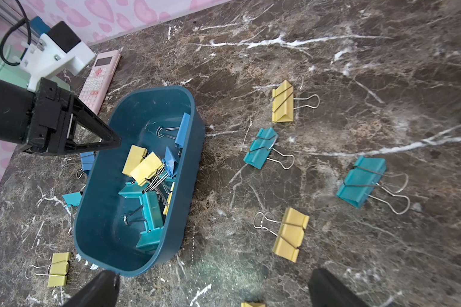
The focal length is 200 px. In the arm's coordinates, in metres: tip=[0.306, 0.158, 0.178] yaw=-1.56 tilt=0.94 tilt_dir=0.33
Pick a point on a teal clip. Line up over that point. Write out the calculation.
Teal clip: at (261, 148)
Spot straight below the gripper: (268, 270)
Error right in the picture ≈ 0.010 m (measured in the arm's xy plane; from this camera angle, the point appears left of the landing spot)
Error up in the picture ≈ 0.136 m
Picture right, in the arm's axes = (cos(yaw), sin(yaw)) = (cos(-1.56), sin(-1.56)) = (0.011, -1.000)
Picture up, in the arm's axes = (-sin(yaw), cos(yaw)) = (1.000, 0.011)
Move = error right × picture right + error up × picture up = 0.010 × (0.011, -1.000) + 0.136 × (1.000, 0.011) = (0.136, -0.009) m
New position = tip + move = (0.306, 0.158) + (0.136, -0.009) = (0.442, 0.149) m
Distance to move = √(0.136² + (-0.009)²) = 0.136 m
Lined up to begin with (within 0.02 m)? 0.136 ≥ 0.02, so no
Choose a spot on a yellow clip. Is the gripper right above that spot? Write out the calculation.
Yellow clip: at (138, 152)
Spot straight below the gripper: (268, 270)
Error right in the picture ≈ -0.201 m
Error up in the picture ≈ 0.172 m
Picture right, in the arm's axes = (cos(yaw), sin(yaw)) = (cos(-1.56), sin(-1.56)) = (0.011, -1.000)
Picture up, in the arm's axes = (-sin(yaw), cos(yaw)) = (1.000, 0.011)
Move = error right × picture right + error up × picture up = -0.201 × (0.011, -1.000) + 0.172 × (1.000, 0.011) = (0.170, 0.203) m
New position = tip + move = (0.306, 0.158) + (0.170, 0.203) = (0.476, 0.361) m
Distance to move = √(0.170² + 0.203²) = 0.265 m
Lined up (within 0.02 m)? 0.265 ≥ 0.02, so no
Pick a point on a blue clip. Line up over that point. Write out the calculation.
Blue clip: at (365, 174)
Spot straight below the gripper: (268, 270)
Error right in the picture ≈ 0.113 m
Error up in the picture ≈ 0.088 m
Picture right, in the arm's axes = (cos(yaw), sin(yaw)) = (cos(-1.56), sin(-1.56)) = (0.011, -1.000)
Picture up, in the arm's axes = (-sin(yaw), cos(yaw)) = (1.000, 0.011)
Move = error right × picture right + error up × picture up = 0.113 × (0.011, -1.000) + 0.088 × (1.000, 0.011) = (0.089, -0.112) m
New position = tip + move = (0.306, 0.158) + (0.089, -0.112) = (0.395, 0.046) m
Distance to move = √(0.089² + (-0.112)²) = 0.143 m
Lined up to begin with (within 0.02 m)? 0.143 ≥ 0.02, so no
